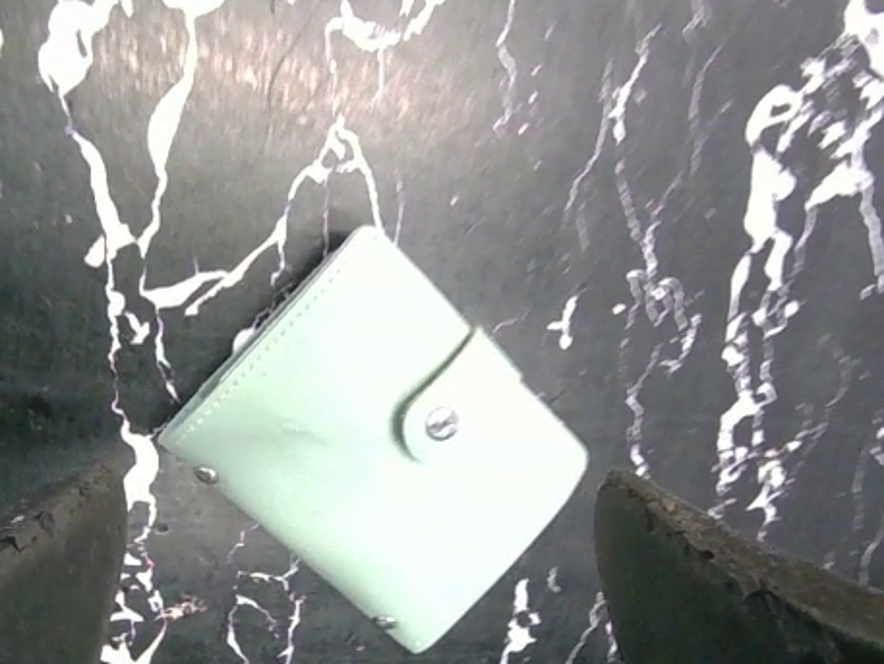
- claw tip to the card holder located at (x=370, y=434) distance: 0.084 m
